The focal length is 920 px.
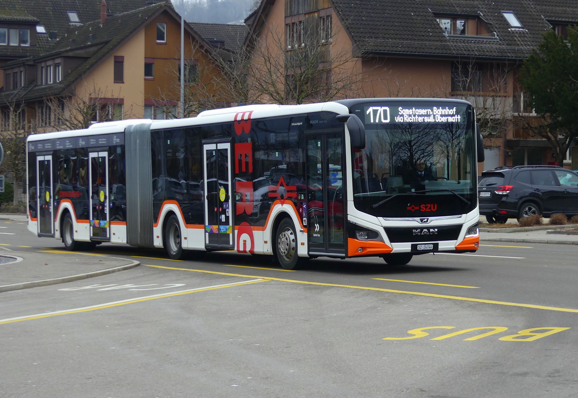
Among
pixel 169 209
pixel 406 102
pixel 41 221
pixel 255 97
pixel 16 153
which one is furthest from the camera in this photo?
pixel 16 153

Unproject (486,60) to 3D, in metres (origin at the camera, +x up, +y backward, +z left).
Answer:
(7.12, -47.23, -10.15)

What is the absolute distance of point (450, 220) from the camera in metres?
15.9

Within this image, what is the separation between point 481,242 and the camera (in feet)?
79.7

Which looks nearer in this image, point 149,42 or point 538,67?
point 538,67

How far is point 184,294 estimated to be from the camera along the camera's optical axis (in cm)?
1367

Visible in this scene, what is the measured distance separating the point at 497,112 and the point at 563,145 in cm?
427

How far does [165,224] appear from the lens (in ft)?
69.0

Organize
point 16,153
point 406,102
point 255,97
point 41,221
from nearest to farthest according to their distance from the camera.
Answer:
point 406,102, point 41,221, point 255,97, point 16,153

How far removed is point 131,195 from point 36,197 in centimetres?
580

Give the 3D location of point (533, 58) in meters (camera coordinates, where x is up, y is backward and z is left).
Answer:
(6.64, -43.52, -11.58)

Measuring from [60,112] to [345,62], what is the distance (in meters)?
20.9

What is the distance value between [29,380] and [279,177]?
9.78m

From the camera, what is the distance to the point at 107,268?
1804cm

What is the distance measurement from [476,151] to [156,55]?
4965cm

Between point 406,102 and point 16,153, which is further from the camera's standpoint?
point 16,153

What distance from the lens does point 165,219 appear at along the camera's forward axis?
68.9ft

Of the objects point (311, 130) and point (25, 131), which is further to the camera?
point (25, 131)

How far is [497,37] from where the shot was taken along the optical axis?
4813cm

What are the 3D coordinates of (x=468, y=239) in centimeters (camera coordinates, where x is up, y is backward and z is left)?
(-70, -1614, -315)

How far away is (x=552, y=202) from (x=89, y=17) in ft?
192

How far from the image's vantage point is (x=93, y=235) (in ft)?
78.0

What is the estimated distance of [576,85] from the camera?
40839 mm
